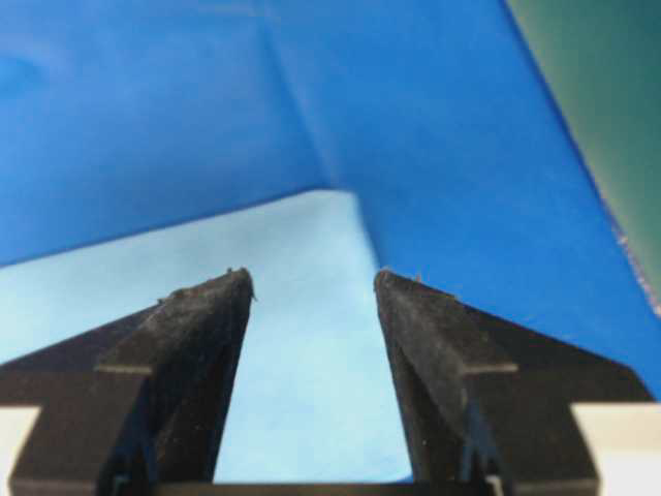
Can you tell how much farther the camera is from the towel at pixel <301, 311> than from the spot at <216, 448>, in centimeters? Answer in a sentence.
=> It's 20 centimetres farther away.
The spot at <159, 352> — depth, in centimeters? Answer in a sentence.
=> I'd estimate 9 centimetres.
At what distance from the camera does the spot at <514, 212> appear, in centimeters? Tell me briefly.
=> About 37 centimetres.
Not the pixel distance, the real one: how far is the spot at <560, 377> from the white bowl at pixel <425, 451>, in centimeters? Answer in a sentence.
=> The camera can't see the white bowl from here.
